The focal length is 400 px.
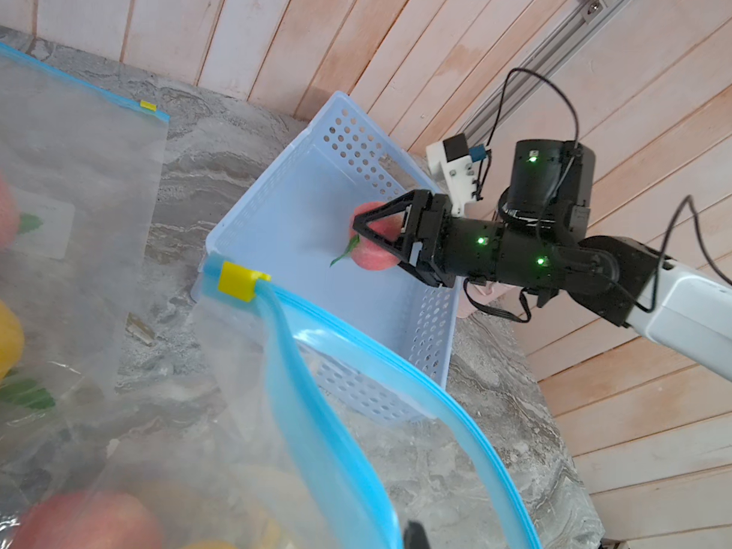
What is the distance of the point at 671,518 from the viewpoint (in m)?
0.54

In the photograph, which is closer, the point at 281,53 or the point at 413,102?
the point at 281,53

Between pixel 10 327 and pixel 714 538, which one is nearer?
pixel 10 327

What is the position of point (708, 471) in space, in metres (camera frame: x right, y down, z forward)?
(0.492, 0.264, 0.514)

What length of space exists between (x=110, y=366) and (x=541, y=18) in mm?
688

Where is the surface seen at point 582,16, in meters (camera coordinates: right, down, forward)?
(0.329, -0.361, 0.615)

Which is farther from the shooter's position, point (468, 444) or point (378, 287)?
point (378, 287)

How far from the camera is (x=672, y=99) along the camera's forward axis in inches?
21.83

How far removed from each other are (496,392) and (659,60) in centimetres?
50.3

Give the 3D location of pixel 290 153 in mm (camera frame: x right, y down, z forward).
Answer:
(-73, -111, 426)

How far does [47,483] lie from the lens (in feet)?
0.86

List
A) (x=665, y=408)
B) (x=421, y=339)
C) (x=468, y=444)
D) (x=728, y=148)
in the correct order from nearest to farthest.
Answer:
(x=468, y=444) < (x=421, y=339) < (x=728, y=148) < (x=665, y=408)

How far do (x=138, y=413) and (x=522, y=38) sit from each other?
0.68m

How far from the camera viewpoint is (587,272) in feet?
1.03

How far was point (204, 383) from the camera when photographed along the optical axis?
0.35m

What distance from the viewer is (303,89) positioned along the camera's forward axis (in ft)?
1.87

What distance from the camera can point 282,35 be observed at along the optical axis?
50.2 centimetres

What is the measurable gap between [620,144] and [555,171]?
0.37m

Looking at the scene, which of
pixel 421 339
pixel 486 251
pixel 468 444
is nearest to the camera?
pixel 468 444

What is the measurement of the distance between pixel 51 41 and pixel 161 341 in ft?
0.96

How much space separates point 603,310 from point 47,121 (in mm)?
492

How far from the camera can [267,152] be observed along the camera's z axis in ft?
1.74

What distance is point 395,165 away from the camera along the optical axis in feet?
2.19
